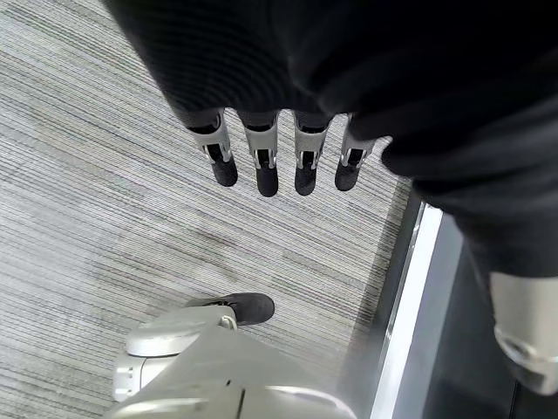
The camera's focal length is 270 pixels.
From the camera's viewpoint, the closer of the surface at (166, 377) and the surface at (97, 265) is the surface at (166, 377).
The surface at (529, 326) lies at roughly 3 in from the camera.
Along the camera's viewing axis, the surface at (37, 201) is 20 in out.
The surface at (279, 219) is at a depth of 24 in.
